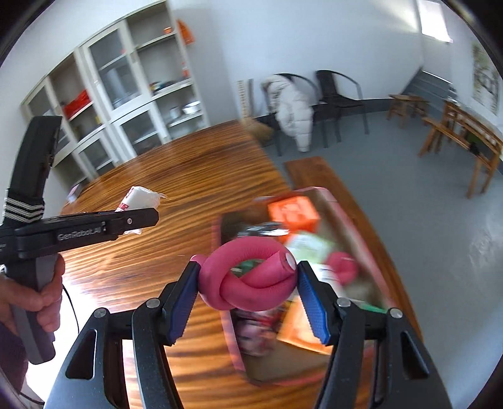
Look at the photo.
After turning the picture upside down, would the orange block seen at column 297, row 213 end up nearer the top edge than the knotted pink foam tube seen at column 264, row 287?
No
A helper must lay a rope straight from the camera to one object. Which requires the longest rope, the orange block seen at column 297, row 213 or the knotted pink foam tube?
The orange block
